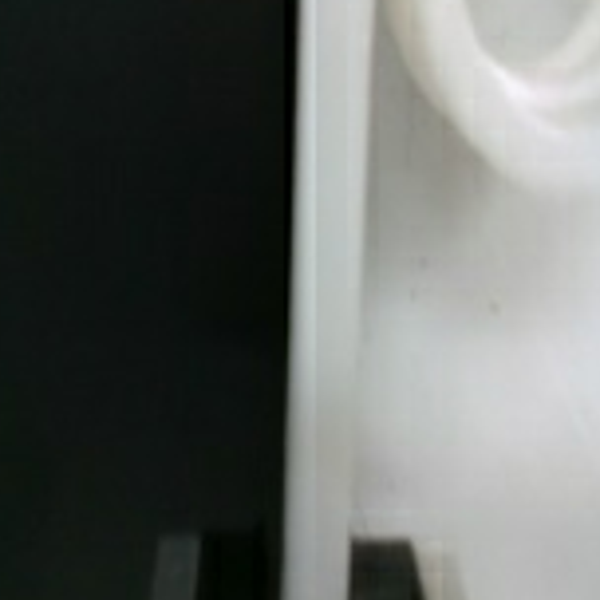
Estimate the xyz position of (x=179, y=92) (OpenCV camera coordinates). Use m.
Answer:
(-0.021, -0.020, 0.107)

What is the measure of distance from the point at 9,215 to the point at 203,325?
1.44 inches

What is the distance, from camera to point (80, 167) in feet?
0.355

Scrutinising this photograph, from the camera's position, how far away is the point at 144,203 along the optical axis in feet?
0.360

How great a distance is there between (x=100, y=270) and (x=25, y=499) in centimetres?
3.0

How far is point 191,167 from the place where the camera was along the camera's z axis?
0.109 meters

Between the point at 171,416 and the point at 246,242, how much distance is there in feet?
0.077

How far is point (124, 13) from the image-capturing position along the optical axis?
0.105 m

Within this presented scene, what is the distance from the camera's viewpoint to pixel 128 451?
0.117 metres

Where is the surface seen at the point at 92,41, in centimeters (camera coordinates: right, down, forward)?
(-3.6, -2.5, 10.5)

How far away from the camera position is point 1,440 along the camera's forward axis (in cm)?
11.6

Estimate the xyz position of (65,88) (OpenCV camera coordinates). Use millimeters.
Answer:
(-41, -21, 106)

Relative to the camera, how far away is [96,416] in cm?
11.5

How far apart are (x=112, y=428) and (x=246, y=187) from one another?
36mm

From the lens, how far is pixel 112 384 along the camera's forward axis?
115mm

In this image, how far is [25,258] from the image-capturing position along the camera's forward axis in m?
0.110

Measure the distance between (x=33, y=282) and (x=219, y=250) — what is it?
0.034 m

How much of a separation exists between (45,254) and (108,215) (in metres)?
0.012
